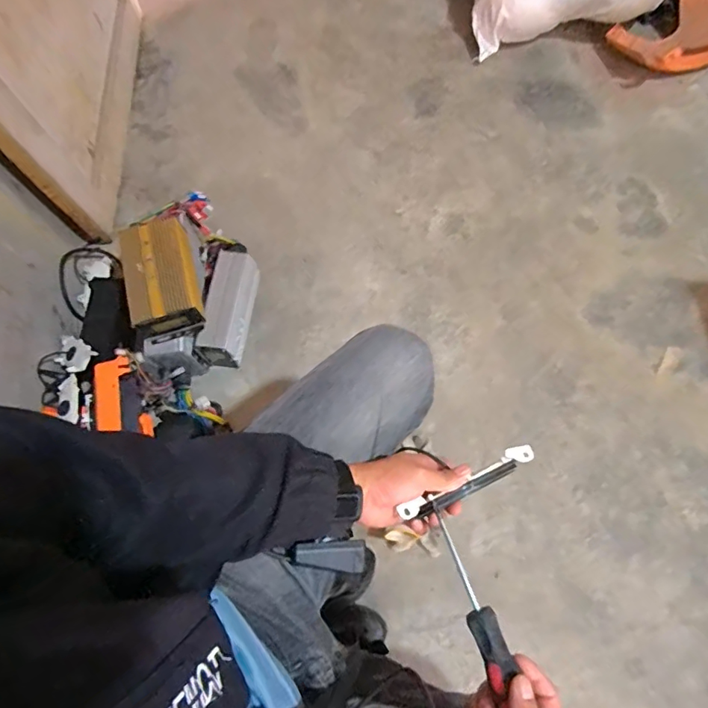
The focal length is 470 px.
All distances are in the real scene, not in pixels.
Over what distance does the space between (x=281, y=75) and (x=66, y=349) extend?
894 mm

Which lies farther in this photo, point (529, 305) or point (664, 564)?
point (529, 305)

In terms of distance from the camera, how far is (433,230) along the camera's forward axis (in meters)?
1.106

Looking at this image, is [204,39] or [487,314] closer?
[487,314]

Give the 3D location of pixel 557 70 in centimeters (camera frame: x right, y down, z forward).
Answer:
(52.0, -72.4, 120.8)

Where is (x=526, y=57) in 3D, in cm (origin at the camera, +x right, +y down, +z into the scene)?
(45.0, -77.4, 123.7)

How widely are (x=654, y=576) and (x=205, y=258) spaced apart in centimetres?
109.3

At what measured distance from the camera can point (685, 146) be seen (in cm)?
110.3

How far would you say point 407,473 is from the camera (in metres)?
0.463

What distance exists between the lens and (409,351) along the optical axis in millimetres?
549

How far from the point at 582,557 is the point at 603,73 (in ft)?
3.735

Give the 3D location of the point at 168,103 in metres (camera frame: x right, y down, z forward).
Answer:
(-0.522, -0.705, 1.331)

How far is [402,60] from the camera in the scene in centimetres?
126.4

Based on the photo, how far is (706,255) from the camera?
1026 millimetres

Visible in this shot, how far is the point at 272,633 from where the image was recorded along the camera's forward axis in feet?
1.359

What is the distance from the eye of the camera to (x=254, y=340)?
1.054 metres

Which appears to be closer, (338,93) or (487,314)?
(487,314)

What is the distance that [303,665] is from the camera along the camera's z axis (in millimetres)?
410

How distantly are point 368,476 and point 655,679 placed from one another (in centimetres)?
73.1

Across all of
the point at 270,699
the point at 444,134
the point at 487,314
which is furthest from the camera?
the point at 444,134

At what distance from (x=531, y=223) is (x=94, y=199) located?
99.6cm

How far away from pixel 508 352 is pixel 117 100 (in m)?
1.110

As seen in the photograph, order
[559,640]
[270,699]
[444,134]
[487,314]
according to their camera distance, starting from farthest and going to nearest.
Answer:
[444,134] > [487,314] > [559,640] > [270,699]
